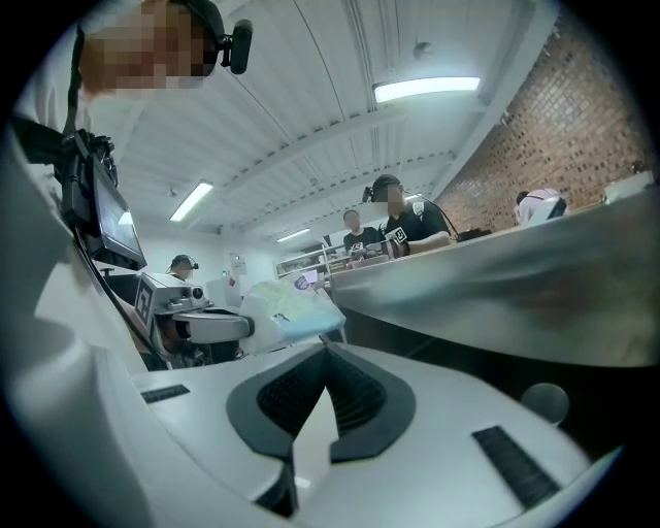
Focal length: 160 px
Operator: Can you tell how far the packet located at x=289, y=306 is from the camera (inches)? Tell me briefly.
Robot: Roughly 7.1 in from the viewpoint.
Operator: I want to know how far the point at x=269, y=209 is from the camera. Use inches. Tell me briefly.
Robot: About 149.8 in.
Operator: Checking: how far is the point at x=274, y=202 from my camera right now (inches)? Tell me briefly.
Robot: I'd say 138.0 in.
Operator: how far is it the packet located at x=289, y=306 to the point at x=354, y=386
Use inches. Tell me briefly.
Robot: About 4.9 in apart.
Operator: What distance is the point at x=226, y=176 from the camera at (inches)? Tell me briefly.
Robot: Close to 86.9 in.
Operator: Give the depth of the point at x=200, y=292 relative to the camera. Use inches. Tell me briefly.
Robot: 7.8 in, roughly.
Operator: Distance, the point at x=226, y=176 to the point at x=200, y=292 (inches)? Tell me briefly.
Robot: approx 116.7 in
